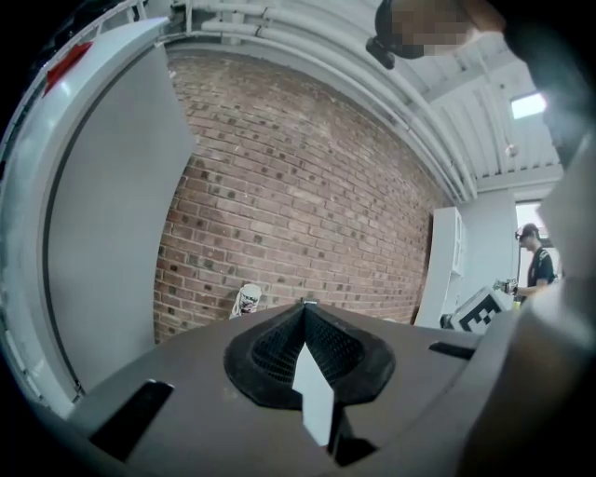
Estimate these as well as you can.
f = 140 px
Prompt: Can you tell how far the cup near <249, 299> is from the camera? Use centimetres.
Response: 52.6 centimetres.

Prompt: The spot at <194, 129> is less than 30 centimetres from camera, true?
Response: No.

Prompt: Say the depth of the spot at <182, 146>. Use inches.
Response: 15.5 inches.

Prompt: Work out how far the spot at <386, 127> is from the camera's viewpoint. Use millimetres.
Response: 1035 millimetres.

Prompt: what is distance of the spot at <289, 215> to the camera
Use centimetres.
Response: 70.9 centimetres.

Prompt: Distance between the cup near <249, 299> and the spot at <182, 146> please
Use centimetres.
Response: 67.1 centimetres.

